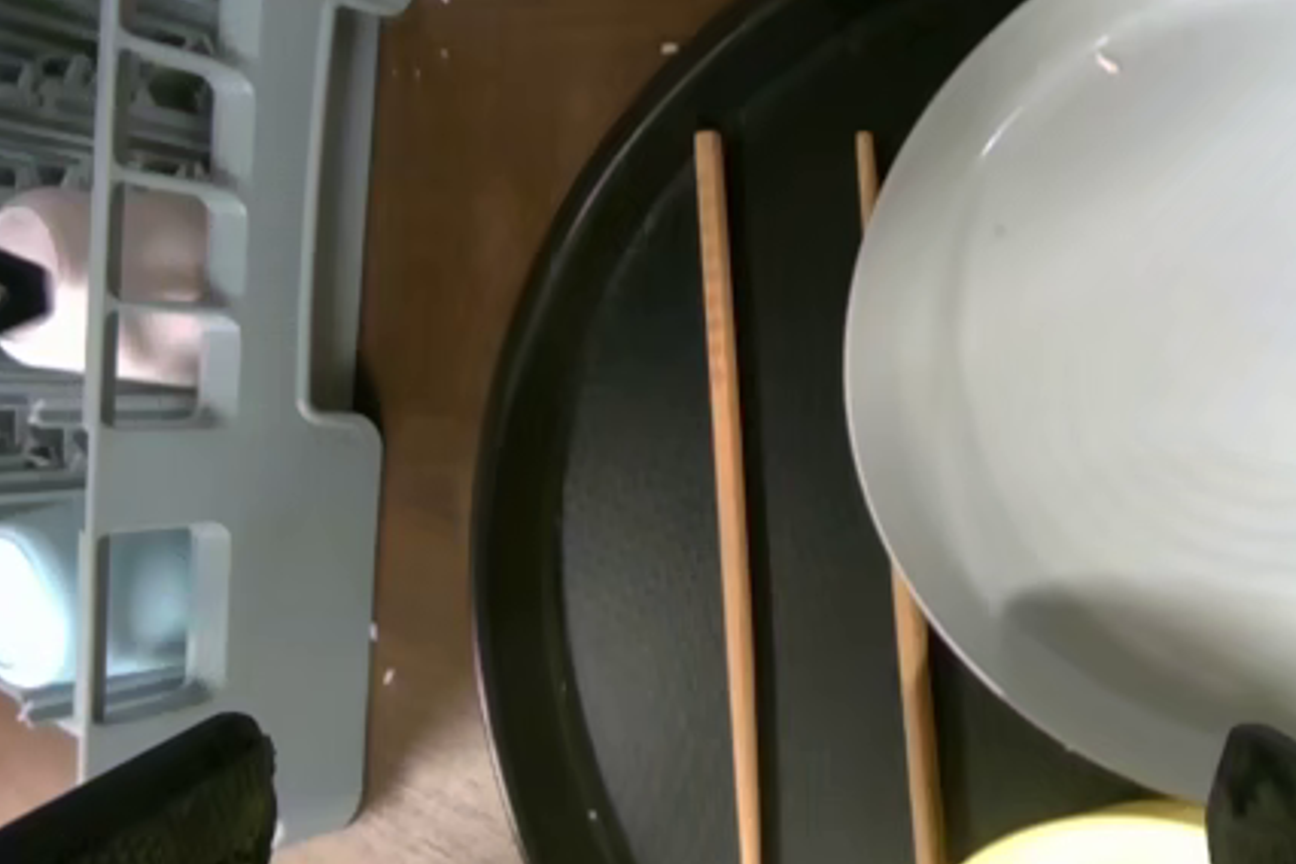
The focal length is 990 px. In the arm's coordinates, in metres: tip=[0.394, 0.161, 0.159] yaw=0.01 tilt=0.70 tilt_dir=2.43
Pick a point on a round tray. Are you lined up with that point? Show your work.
Round tray: pixel (816, 65)
Going straight down, the gripper lands at: (1108, 567)
Error right in the image ≈ -0.078 m
Error up in the image ≈ 0.133 m
Image right, in the arm's axes = (cos(yaw), sin(yaw)) = (cos(0.01), sin(0.01)) = (1.000, 0.010)
Image up, in the arm's axes = (-sin(yaw), cos(yaw)) = (-0.010, 1.000)
Move = error right × image right + error up × image up = -0.078 × (1.000, 0.010) + 0.133 × (-0.010, 1.000) = (-0.079, 0.132) m
Goal = tip + move = (0.394, 0.161) + (-0.079, 0.132) = (0.315, 0.293) m
Distance to move = √((-0.079)² + 0.132²) = 0.154 m
Lined up (within 0.02 m)? 0.154 ≥ 0.02, so no
